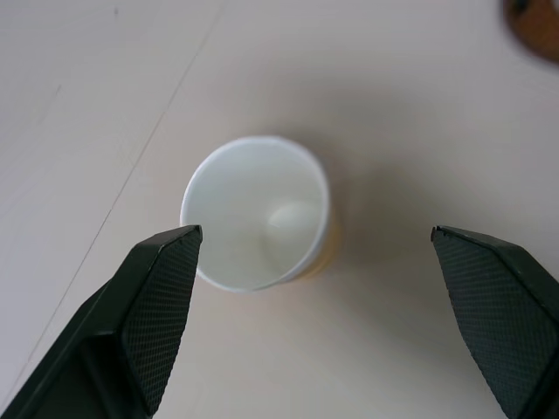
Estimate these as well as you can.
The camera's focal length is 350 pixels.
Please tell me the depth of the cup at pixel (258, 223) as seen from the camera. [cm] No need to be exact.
23

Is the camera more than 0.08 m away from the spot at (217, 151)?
Yes.

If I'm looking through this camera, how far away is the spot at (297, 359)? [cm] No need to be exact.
22

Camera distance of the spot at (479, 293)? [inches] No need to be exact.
3

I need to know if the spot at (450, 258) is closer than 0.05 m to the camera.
No.

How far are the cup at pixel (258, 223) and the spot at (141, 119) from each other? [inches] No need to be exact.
7

